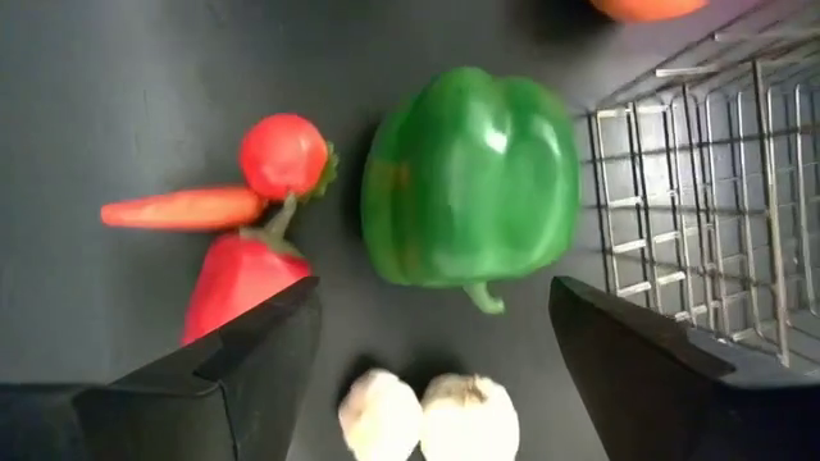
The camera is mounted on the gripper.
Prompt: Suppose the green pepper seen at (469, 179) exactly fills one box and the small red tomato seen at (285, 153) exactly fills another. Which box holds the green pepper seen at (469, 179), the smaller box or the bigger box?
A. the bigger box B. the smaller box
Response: A

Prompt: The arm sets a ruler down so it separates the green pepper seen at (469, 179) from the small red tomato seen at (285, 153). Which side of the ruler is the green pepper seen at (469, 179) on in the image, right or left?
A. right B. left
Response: A

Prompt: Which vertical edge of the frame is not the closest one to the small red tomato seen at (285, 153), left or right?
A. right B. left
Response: A

